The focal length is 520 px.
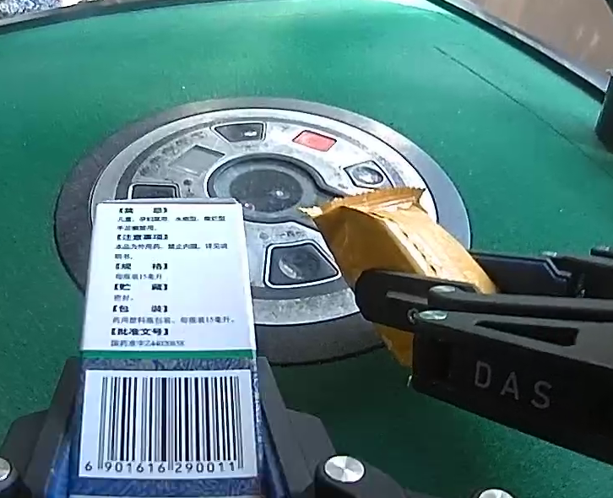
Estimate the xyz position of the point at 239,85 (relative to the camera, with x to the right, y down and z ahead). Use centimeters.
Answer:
(-4.9, -12.8, 39.3)

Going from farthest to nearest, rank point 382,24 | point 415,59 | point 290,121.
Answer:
point 382,24
point 415,59
point 290,121

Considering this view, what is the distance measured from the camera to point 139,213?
4.26 inches

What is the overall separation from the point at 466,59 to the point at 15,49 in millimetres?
464

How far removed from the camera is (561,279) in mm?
179

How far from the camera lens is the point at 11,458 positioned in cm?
7.0

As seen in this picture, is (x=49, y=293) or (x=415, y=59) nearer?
(x=49, y=293)

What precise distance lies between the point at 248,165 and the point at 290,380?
0.150 metres

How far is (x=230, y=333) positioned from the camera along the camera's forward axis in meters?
0.100

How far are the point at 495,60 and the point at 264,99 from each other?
283mm

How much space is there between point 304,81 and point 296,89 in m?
0.017

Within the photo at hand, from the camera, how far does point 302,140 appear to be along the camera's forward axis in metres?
0.333

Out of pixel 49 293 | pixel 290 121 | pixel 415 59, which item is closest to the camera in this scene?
pixel 49 293

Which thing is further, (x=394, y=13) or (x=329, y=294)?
(x=394, y=13)

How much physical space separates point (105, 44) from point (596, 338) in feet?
1.620

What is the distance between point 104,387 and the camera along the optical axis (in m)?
0.089

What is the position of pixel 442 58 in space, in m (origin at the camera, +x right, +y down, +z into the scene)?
(0.144, -0.183, 0.484)

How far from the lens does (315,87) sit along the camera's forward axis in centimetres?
39.8

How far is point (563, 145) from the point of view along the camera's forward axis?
375mm

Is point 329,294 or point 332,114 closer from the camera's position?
point 329,294

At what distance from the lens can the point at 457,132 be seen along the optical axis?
0.367 metres

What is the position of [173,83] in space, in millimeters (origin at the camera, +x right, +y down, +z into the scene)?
(-101, -132, 388)

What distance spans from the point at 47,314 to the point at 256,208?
121 mm
